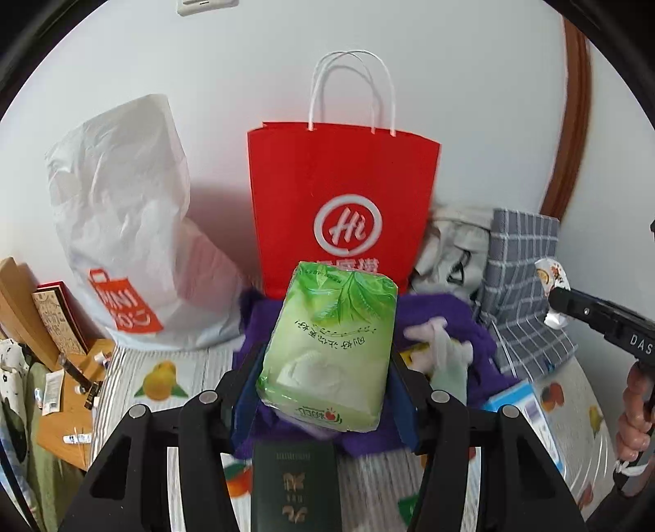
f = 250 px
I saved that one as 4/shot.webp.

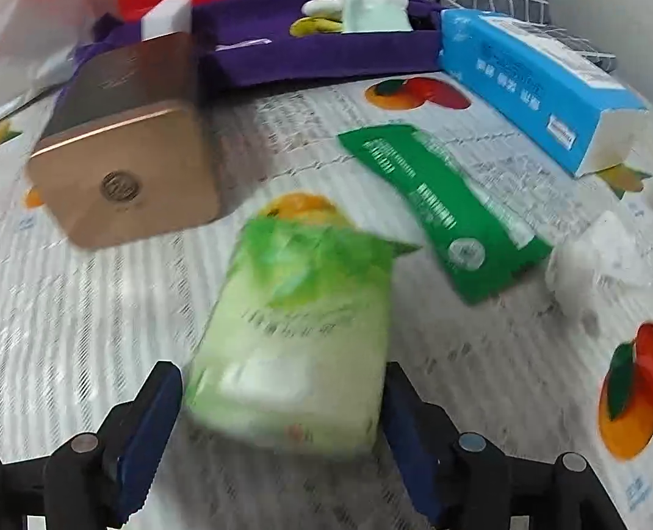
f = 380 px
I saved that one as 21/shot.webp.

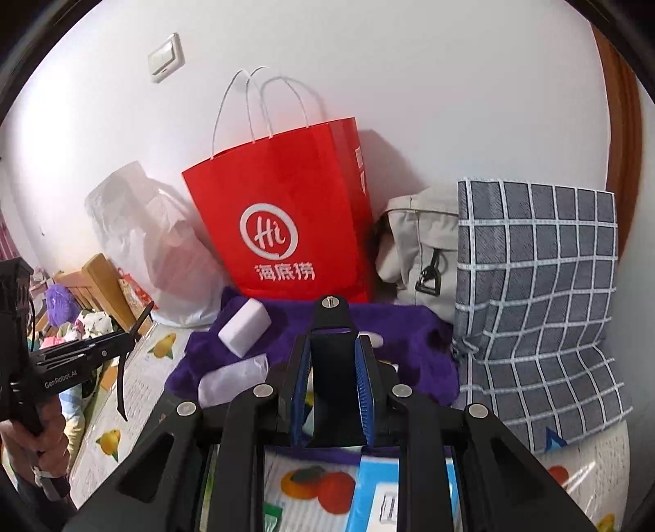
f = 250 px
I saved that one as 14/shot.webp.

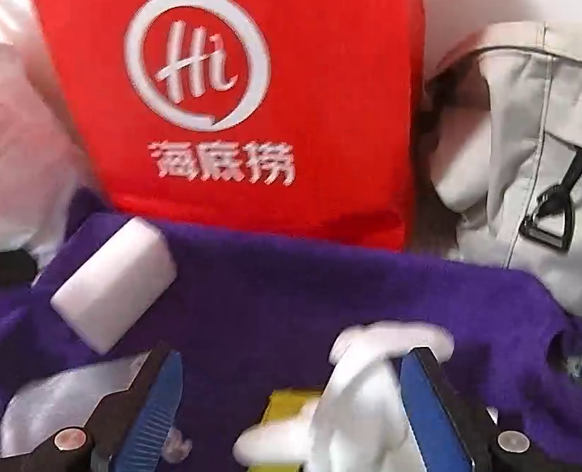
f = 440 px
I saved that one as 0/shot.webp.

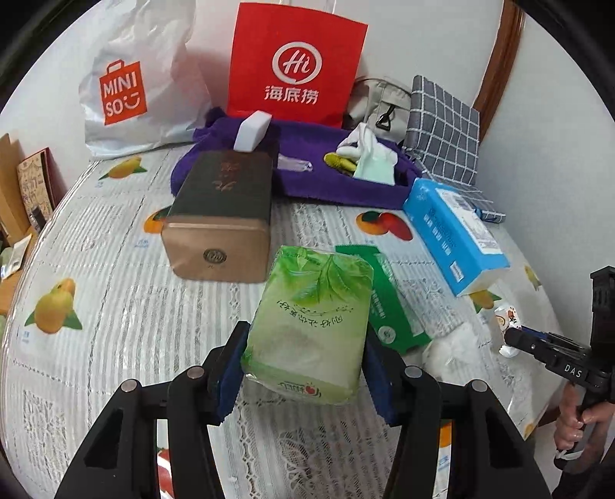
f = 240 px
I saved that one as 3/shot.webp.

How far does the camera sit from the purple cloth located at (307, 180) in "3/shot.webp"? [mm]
258 mm
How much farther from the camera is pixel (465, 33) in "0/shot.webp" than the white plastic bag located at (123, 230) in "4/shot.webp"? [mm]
109 mm
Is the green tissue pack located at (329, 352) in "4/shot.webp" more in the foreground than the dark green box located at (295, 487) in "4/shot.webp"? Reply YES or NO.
YES
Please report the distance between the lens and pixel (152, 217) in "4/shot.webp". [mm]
182 mm
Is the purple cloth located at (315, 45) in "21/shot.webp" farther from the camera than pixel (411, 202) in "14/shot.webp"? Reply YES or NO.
NO
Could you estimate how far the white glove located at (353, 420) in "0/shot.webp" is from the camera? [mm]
158 mm
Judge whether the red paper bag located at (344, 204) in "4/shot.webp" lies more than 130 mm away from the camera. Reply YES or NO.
YES
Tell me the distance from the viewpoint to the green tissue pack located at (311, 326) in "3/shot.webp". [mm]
102 mm
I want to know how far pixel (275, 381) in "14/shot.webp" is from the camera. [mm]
82 mm
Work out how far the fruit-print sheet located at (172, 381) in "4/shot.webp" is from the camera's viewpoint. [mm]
283 mm
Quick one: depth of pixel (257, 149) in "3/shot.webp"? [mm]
340 mm
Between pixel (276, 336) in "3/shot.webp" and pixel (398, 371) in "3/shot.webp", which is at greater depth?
Pixel (276, 336) in "3/shot.webp"
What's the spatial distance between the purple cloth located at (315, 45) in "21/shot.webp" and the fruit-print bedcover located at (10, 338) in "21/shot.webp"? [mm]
261 mm
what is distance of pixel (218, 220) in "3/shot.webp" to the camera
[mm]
149 mm
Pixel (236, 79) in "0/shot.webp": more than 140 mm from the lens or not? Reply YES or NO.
YES
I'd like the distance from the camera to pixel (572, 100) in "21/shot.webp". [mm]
174 mm
